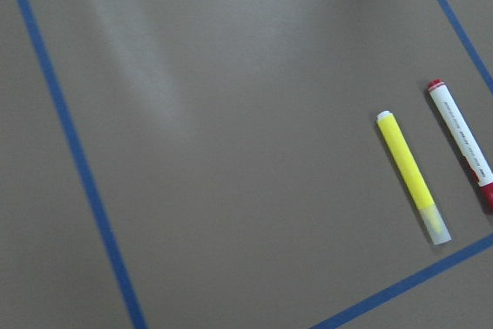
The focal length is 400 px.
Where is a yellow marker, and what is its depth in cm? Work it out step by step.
Position in the image: (436, 229)
Edge pixels: (382, 113), (442, 241)
Span in the image = √((442 - 382)² + (241 - 113)²) = 141 px
Physical span ≈ 13.3 cm
Depth = focal length × physical span / span in the image = 400 × 13.3 / 141 = 37.7 cm
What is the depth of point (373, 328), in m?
0.353
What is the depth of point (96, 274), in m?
0.335
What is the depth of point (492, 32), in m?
0.435
